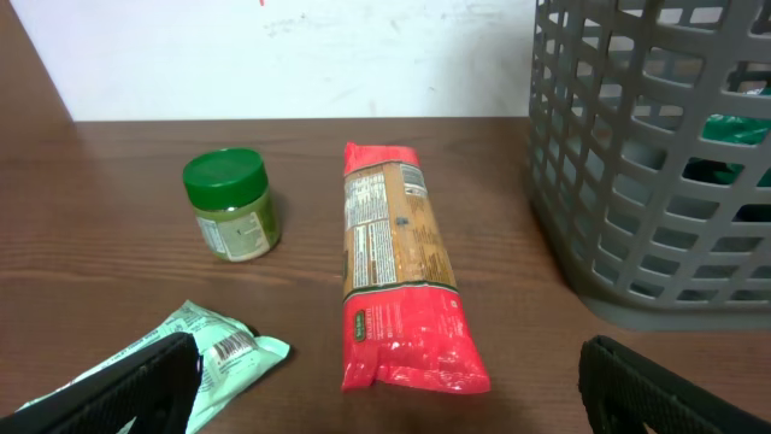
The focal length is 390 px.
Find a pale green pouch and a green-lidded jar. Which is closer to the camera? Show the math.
Pale green pouch: pixel (239, 355), depth: about 24.0 cm
Green-lidded jar: pixel (223, 176), depth: about 31.6 cm
Compare the depths: 24.0 < 31.6
Answer: pale green pouch
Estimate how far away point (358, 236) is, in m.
0.337
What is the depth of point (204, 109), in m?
0.619
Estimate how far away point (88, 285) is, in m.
0.337
